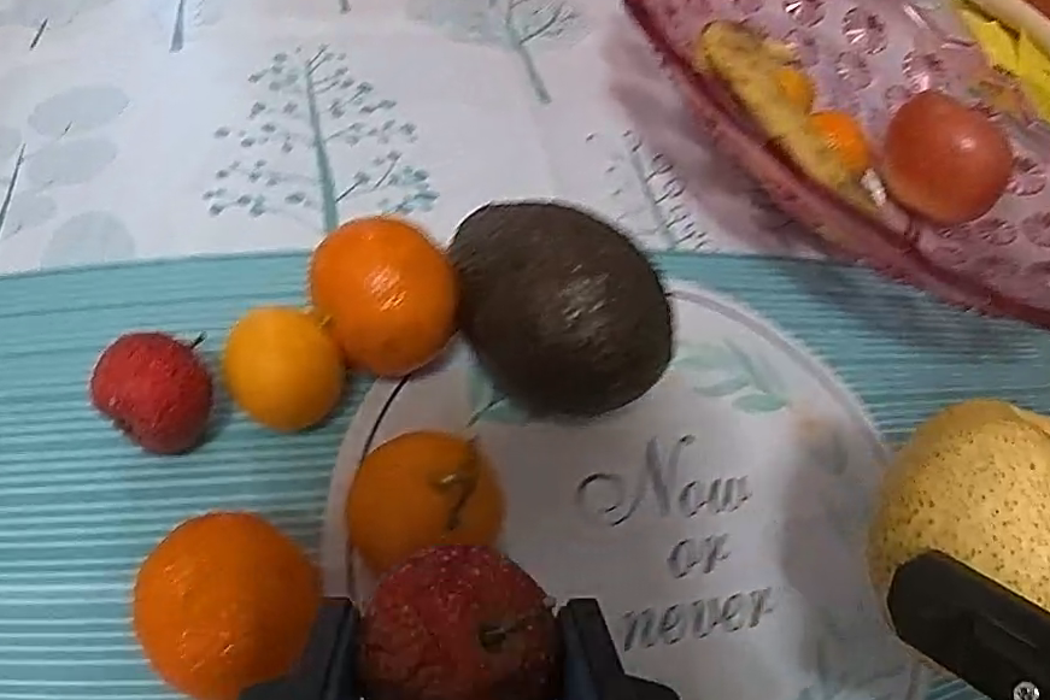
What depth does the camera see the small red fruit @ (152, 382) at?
Close to 17.7 centimetres.
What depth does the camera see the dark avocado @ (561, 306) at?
Close to 18.7 centimetres.
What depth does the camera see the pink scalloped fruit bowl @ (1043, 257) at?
Close to 25.9 centimetres.
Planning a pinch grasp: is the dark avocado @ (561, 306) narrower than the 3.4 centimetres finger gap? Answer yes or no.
No.
